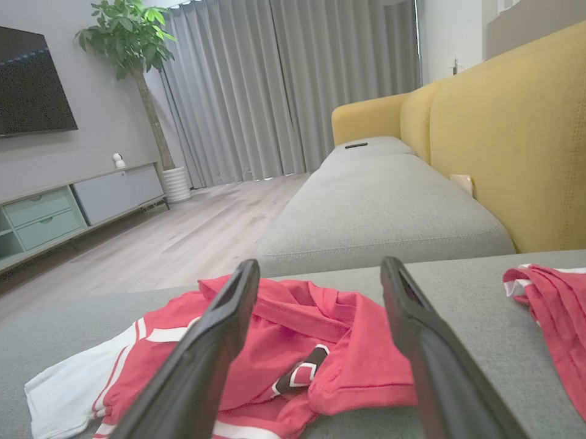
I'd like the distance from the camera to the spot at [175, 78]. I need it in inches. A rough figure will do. 152 inches.
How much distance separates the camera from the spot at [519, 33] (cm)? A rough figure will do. 112 centimeters.
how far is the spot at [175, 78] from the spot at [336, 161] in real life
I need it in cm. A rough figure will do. 307 centimeters.
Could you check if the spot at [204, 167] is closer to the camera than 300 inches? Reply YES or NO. YES.
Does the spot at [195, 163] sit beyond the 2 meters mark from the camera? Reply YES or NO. YES.
